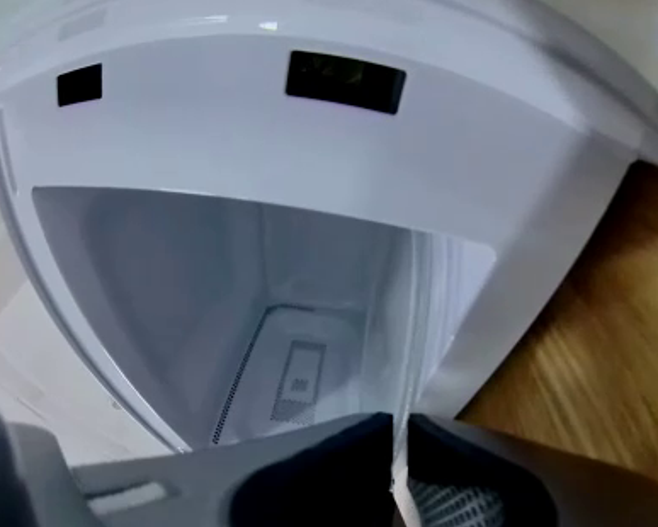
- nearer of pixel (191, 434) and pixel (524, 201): pixel (524, 201)
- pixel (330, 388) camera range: 325 millimeters
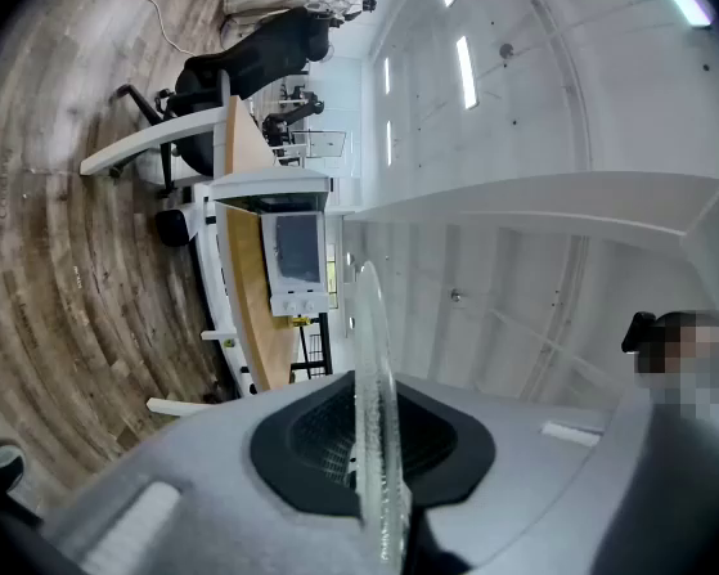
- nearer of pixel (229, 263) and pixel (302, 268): pixel (229, 263)
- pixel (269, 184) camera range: 317 millimeters
